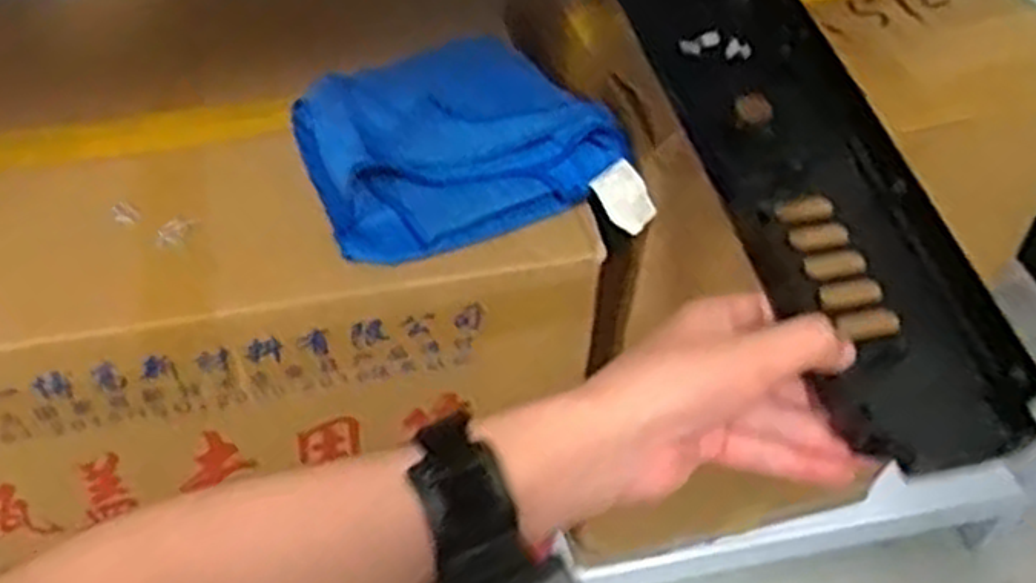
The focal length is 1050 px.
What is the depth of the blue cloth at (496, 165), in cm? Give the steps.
Edges: (304, 168), (621, 127)
Physical span ~ 21.8 cm
Span in the image = sqrt((621 - 304)**2 + (168 - 127)**2) = 320 px
Depth = focal length * physical span / span in the image = 1050 * 21.8 / 320 = 71.5 cm
